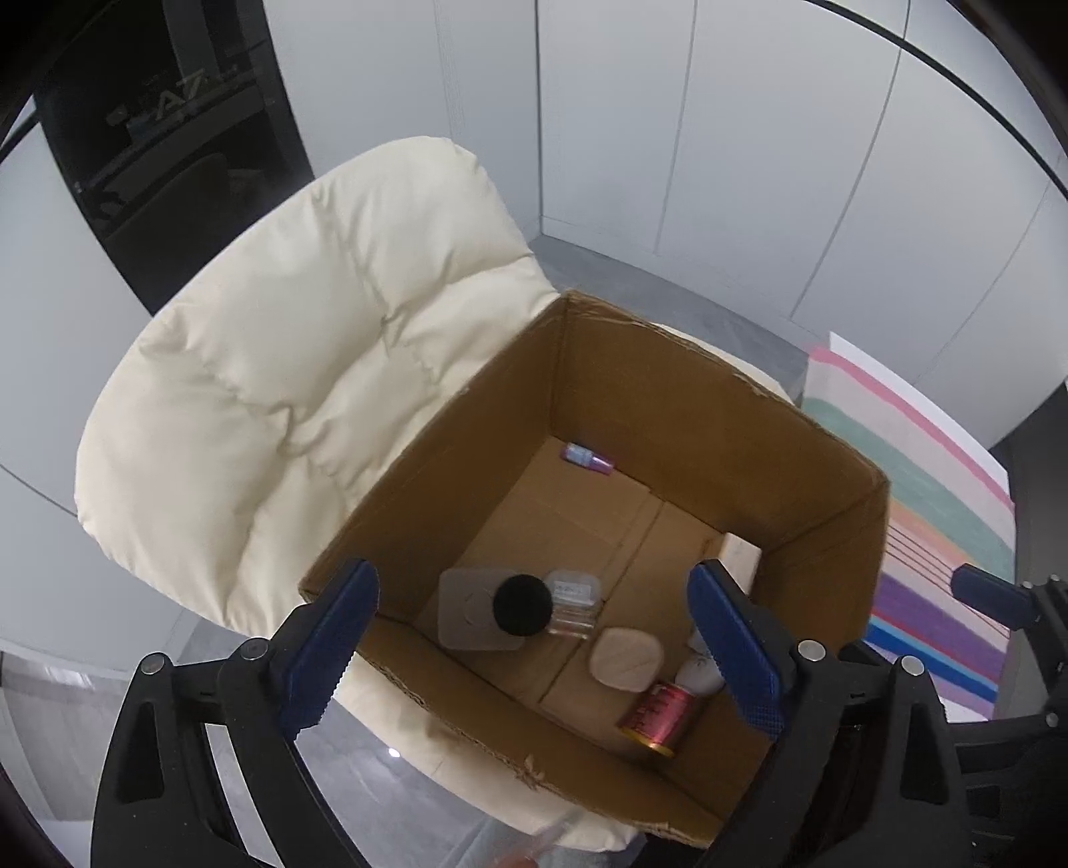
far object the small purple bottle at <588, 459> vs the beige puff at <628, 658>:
small purple bottle
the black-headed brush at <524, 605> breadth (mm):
54
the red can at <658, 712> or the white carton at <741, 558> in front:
red can
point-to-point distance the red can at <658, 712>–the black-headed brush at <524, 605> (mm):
158
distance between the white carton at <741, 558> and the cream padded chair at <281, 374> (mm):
452
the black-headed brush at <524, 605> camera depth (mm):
347
